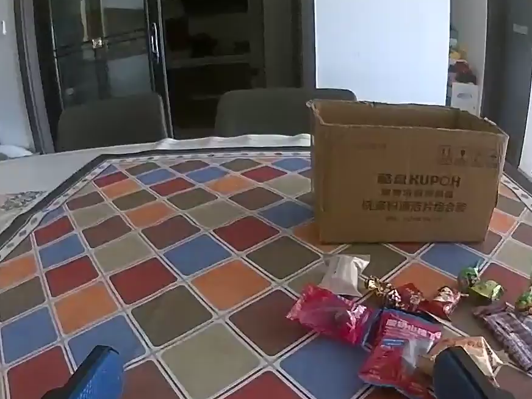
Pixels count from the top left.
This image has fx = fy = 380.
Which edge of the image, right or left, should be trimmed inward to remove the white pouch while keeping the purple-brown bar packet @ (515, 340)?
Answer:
Left
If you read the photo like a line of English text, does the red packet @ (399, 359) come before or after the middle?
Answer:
After
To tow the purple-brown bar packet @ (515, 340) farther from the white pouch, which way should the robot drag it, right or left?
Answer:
Right
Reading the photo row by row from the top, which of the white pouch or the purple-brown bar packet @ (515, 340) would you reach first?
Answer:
The white pouch
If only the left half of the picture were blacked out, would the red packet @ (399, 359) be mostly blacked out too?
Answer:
No
